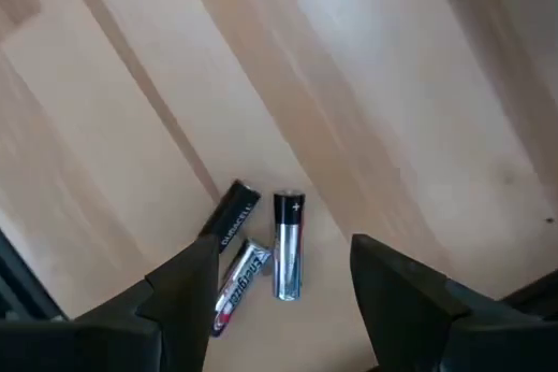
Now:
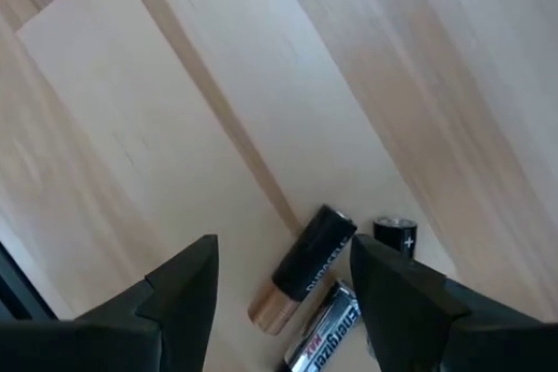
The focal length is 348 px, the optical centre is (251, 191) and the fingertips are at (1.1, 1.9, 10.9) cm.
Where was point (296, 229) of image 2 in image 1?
[216, 199]
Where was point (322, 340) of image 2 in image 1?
[234, 282]
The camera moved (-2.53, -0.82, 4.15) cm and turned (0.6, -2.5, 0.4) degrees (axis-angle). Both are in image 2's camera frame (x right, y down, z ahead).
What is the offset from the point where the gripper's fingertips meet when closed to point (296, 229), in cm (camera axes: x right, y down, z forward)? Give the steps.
In image 1: (216, 199)
Lens distortion: small
Without the rotation = (216, 199) rotated by (-0.6, 2.5, -0.4) degrees = (231, 203)
Disparity in x = 231 - 296 = -65 px
Pixels from centre = 231 - 251 = -20 px
Depth = (focal length * move right - pixels from centre * move ahead) / disparity = (348 * (-2.53) - (-20) * 4.15) / (-65) = (-880.44 - (-83)) / (-65) = -797.44 / (-65) = 12.3 cm
Right of the camera = (x - centre x) * depth / focal length = (296 - 251) * 12.3 / 348 = 1.6 cm
Down from the camera = (y - centre y) * depth / focal length = (229 - 191) * 12.3 / 348 = 1.3 cm
From the fingertips = (right, down, depth) - fingertips = (1.6, 1.3, 12.3) - (1.1, 1.9, 10.9) = (0.5, -0.6, 1.4) cm
Would the fingertips close on that exact spot? maybe
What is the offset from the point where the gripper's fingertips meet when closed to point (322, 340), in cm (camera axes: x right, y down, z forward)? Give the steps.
In image 1: (234, 282)
Lens distortion: small
Without the rotation = (234, 282) rotated by (-0.6, 2.5, -0.4) degrees = (250, 286)
Disparity in x = 250 - 322 = -72 px
Pixels from centre = 250 - 251 = -1 px
Depth = (focal length * move right - pixels from centre * move ahead) / disparity = (348 * (-2.53) - (-1) * 4.15) / (-72) = (-880.44 - (-4.15)) / (-72) = -876.29 / (-72) = 12.2 cm
Right of the camera = (x - centre x) * depth / focal length = (322 - 251) * 12.2 / 348 = 2.5 cm
Down from the camera = (y - centre y) * depth / focal length = (340 - 191) * 12.2 / 348 = 5.2 cm
From the fingertips = (right, down, depth) - fingertips = (2.5, 5.2, 12.2) - (1.1, 1.9, 10.9) = (1.4, 3.3, 1.3) cm
Would the fingertips close on that exact spot? no
